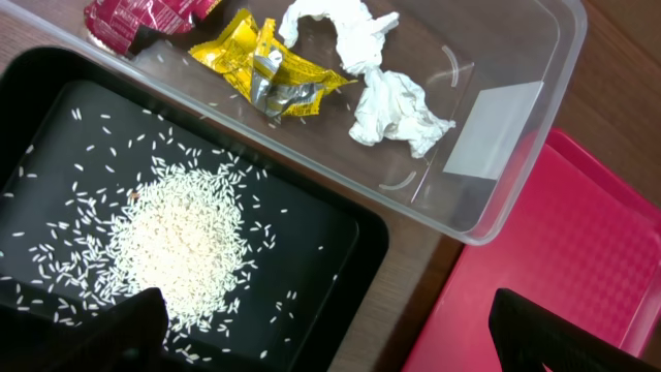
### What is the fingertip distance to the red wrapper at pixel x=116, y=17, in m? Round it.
0.23 metres.

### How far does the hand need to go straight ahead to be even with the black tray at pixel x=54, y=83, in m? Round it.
0.16 metres.

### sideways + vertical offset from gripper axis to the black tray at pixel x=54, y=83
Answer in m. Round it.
0.18 metres left, 0.04 metres up.

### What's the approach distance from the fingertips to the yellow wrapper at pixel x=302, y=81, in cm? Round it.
18 centimetres.

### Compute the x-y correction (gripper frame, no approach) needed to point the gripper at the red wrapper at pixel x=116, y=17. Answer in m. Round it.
0.14 metres left, 0.08 metres up.

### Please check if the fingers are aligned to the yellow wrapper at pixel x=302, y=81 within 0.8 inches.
No.

